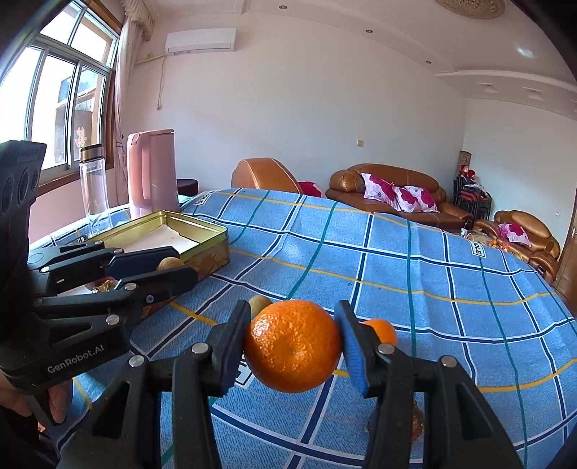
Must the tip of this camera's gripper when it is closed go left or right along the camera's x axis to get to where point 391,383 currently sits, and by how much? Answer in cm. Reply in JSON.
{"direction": "right", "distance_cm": 3.1}

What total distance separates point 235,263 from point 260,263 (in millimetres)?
39

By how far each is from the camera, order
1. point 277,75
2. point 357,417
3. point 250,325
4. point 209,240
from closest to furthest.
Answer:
point 250,325, point 357,417, point 209,240, point 277,75

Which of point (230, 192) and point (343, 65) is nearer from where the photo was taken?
point (230, 192)

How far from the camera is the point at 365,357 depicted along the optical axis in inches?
2.82

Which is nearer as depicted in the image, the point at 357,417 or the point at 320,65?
the point at 357,417

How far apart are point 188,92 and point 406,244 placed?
2628mm

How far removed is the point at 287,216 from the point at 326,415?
362mm

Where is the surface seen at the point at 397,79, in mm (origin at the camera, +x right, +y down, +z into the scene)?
(1577, -2495, 2282)

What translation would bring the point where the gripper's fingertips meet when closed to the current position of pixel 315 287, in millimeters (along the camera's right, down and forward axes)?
(32, 16, 164)

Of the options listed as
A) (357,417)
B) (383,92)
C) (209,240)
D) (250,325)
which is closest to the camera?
(250,325)

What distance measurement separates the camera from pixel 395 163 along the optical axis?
9.369ft

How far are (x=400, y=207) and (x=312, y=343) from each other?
8.433 feet

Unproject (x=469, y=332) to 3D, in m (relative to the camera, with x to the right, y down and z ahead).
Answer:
(0.231, 0.108, 0.201)

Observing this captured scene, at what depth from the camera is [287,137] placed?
7.814 ft

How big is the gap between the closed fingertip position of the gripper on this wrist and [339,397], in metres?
0.10

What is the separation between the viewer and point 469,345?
0.596 feet

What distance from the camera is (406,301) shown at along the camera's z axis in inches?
10.45

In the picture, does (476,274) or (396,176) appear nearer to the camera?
(476,274)

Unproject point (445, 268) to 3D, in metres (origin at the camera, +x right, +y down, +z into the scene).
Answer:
(0.261, 0.035, 0.308)

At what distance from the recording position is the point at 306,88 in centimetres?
214.0

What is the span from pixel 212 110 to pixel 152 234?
229.8cm

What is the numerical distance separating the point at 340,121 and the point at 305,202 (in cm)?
256.6

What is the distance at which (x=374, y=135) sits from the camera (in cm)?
261.4

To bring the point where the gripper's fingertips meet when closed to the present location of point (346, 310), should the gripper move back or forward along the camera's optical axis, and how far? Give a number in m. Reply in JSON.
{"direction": "back", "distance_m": 0.025}

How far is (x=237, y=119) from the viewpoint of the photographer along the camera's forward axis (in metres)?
2.13

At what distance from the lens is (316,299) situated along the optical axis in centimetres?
26.8
